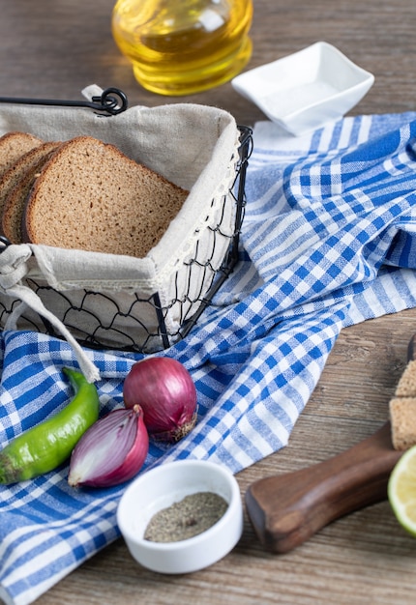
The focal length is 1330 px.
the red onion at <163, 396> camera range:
80 cm
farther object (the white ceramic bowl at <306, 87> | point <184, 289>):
The white ceramic bowl at <306, 87>
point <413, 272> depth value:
92 cm
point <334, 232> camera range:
92 cm
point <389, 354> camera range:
86 cm
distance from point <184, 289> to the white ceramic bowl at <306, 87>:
34 cm
